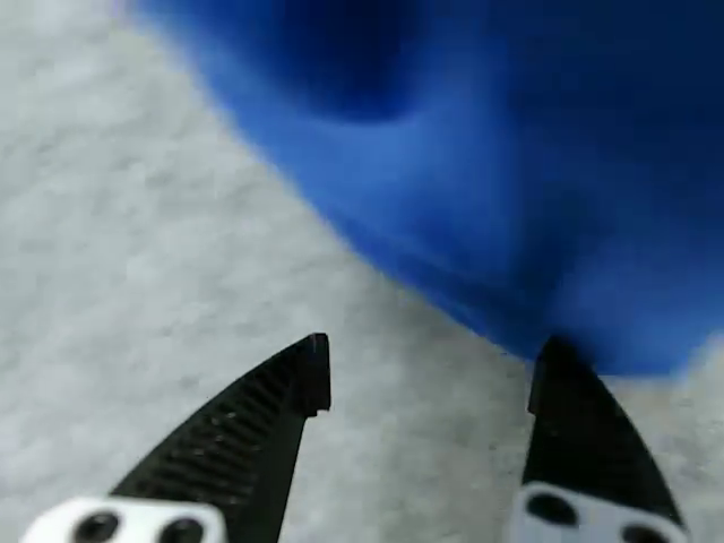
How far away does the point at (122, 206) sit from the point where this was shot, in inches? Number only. 8.1
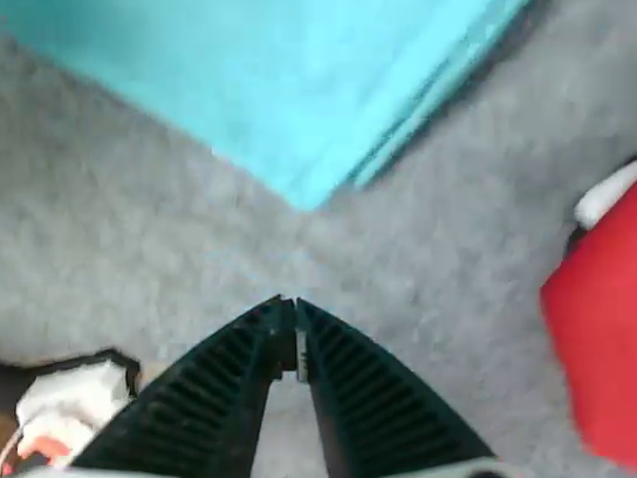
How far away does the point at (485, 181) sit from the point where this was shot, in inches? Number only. 7.0
